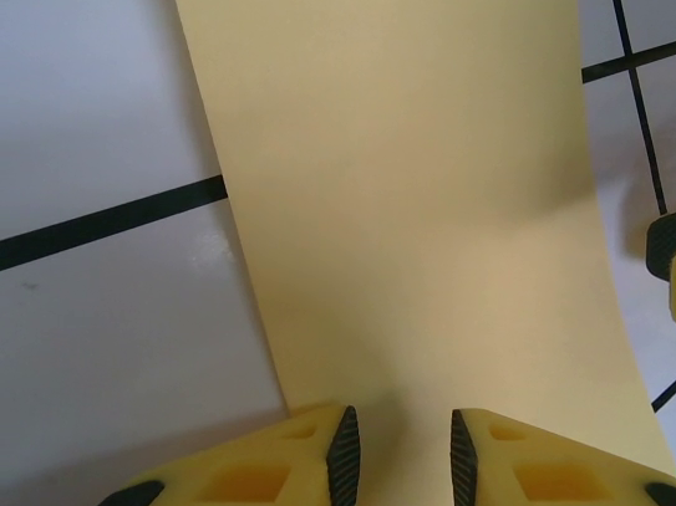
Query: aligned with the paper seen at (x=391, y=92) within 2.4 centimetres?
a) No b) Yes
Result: a)
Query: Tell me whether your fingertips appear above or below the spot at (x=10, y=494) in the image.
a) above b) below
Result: a)
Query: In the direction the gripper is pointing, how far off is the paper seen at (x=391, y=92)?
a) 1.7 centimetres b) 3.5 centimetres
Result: b)
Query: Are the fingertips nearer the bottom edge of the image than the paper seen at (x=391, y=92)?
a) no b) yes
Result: b)
